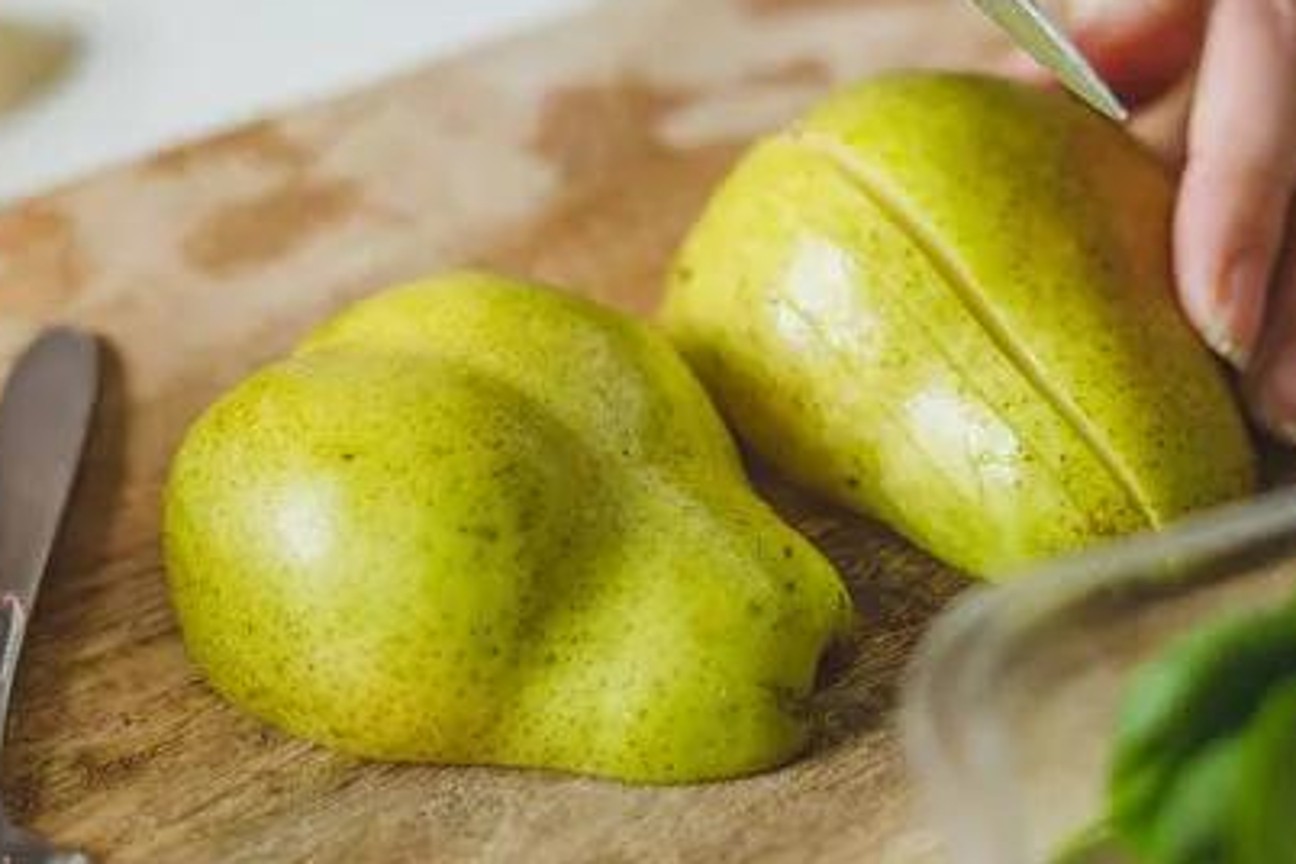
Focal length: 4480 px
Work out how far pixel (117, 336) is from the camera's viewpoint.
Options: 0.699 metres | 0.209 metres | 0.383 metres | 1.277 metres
0.699 metres
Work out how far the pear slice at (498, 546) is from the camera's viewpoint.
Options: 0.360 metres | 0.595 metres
0.595 metres
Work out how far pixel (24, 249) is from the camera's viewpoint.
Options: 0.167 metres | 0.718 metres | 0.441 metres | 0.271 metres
0.718 metres
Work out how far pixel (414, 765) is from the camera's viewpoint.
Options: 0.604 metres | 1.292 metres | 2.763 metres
0.604 metres
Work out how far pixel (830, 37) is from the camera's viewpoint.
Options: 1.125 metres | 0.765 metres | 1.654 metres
0.765 metres
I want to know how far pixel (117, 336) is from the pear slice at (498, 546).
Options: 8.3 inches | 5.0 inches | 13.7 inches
5.0 inches
